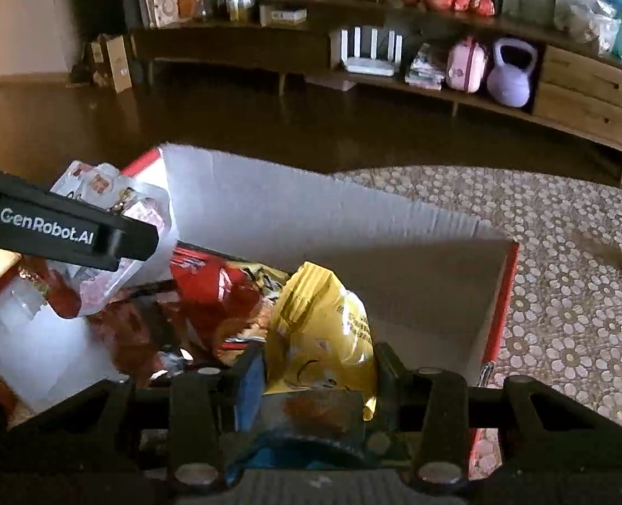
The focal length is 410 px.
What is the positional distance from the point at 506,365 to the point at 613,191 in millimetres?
361

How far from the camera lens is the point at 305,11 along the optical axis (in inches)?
63.51

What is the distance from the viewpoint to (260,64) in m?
1.779

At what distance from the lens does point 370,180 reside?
0.466 meters

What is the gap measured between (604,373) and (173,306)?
342mm

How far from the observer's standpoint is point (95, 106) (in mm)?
1986

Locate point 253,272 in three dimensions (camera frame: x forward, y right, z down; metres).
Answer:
(0.268, -0.037, 0.013)

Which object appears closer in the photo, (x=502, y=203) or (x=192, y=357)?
(x=192, y=357)

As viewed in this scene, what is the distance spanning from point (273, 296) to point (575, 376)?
24.4 centimetres

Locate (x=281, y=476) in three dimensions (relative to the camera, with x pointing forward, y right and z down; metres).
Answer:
(0.057, -0.005, 0.034)

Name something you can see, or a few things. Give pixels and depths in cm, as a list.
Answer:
- cardboard box [323,215]: 29.1 cm
- white packet [123,198]: 18.7 cm
- yellow snack bag [323,327]: 12.3 cm

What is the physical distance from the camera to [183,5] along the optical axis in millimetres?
1876

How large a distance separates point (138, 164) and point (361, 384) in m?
0.259

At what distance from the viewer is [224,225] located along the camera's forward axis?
343 millimetres

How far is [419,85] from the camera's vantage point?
1.535m

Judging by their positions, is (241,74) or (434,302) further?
(241,74)

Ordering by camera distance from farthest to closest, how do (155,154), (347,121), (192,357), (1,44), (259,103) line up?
1. (1,44)
2. (259,103)
3. (347,121)
4. (155,154)
5. (192,357)

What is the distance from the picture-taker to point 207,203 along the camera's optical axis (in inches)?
13.29
